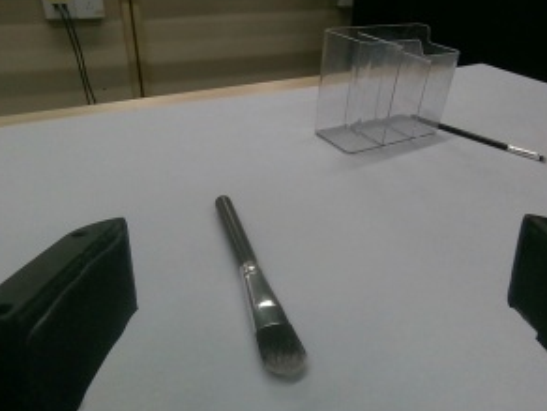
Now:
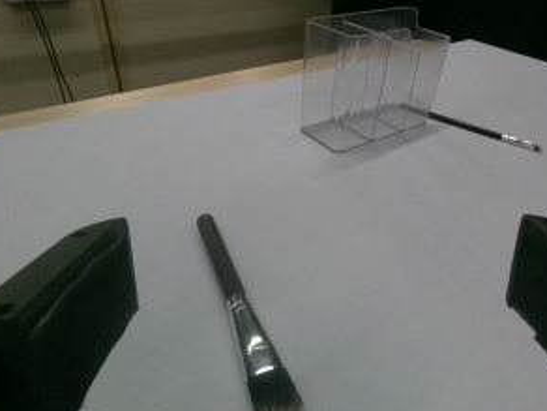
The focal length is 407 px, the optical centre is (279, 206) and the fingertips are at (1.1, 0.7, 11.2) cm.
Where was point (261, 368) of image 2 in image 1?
[269, 323]
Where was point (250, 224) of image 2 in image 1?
[264, 209]
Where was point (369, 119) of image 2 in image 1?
[381, 126]
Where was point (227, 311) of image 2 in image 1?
[240, 280]
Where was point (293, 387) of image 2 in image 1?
[298, 340]
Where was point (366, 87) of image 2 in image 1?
[378, 99]
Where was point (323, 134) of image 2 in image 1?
[336, 137]
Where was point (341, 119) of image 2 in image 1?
[354, 126]
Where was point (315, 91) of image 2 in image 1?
[330, 100]
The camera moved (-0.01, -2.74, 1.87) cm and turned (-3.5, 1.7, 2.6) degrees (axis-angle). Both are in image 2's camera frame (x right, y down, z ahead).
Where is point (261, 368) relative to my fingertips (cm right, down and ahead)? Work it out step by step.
In image 1: (269, 323)
Lens distortion: small
With the camera's turn undone = (269, 323) rotated by (3.5, -1.7, -2.6) degrees = (262, 297)
Shift in y = 297 - 368 = -71 px
Pixels from centre = 297 - 206 = 91 px
Depth = (focal length × move down - pixels from centre × move ahead) / shift = (407 × (-2.74) - 91 × 1.87) / (-71) = (-1115.18 - 170.17) / (-71) = -1285.35 / (-71) = 18.1 cm
Right of the camera = (x - centre x) × depth / focal length = (261 - 279) × 18.1 / 407 = -0.8 cm
Down from the camera = (y - centre y) × depth / focal length = (368 - 206) × 18.1 / 407 = 7.2 cm
From the fingertips = (right, down, depth) - fingertips = (-0.8, 7.2, 18.1) - (1.1, 0.7, 11.2) = (-1.9, 6.5, 6.9) cm
Between the fingers? no
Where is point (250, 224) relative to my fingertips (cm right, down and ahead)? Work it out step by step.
In image 1: (264, 209)
Lens distortion: small
With the camera's turn undone = (264, 209) rotated by (3.5, -1.7, -2.6) degrees = (251, 185)
Shift in y = 185 - 224 = -39 px
Pixels from centre = 185 - 206 = -21 px
Depth = (focal length × move down - pixels from centre × move ahead) / shift = (407 × (-2.74) - (-21) × 1.87) / (-39) = (-1115.18 - (-39.27)) / (-39) = -1075.91 / (-39) = 27.6 cm
Right of the camera = (x - centre x) × depth / focal length = (250 - 279) × 27.6 / 407 = -2.0 cm
Down from the camera = (y - centre y) × depth / focal length = (224 - 206) × 27.6 / 407 = 1.2 cm
From the fingertips = (right, down, depth) - fingertips = (-2.0, 1.2, 27.6) - (1.1, 0.7, 11.2) = (-3.1, 0.5, 16.4) cm
Between the fingers? no
